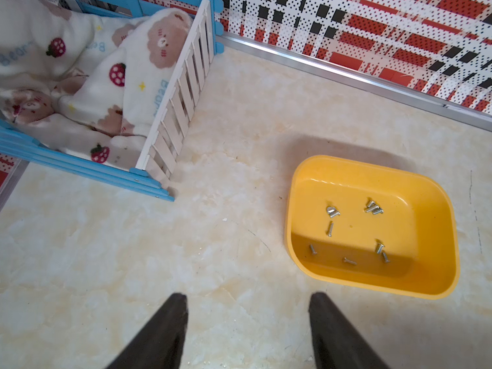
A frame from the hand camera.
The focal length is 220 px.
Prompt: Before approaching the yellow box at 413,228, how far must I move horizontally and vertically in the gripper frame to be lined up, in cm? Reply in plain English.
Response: The alignment correction needed for the yellow box at 413,228 in the gripper's frame is 29 centimeters right and 15 centimeters down.

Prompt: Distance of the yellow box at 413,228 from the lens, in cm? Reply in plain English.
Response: The camera is separated from the yellow box at 413,228 by 38 centimeters.

